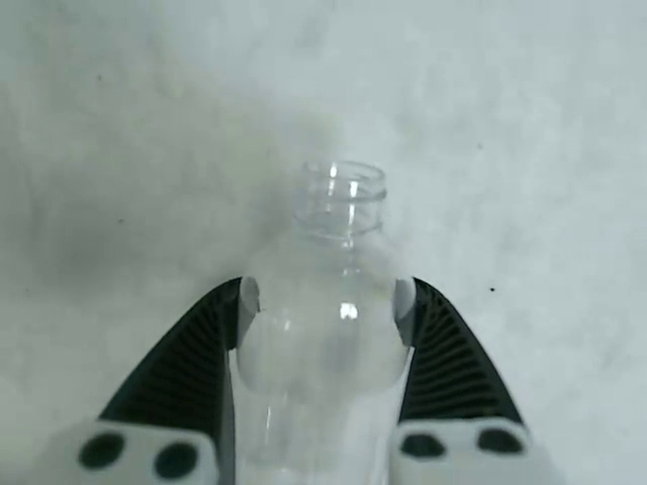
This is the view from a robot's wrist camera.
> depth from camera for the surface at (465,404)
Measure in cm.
8.8 centimeters.
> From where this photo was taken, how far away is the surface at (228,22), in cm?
11.1 centimeters.
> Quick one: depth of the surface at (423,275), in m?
0.133 meters.
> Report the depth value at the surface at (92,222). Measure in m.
0.127 meters.
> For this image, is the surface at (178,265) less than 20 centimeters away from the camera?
Yes.
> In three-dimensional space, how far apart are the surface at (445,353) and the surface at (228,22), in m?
0.093 meters.
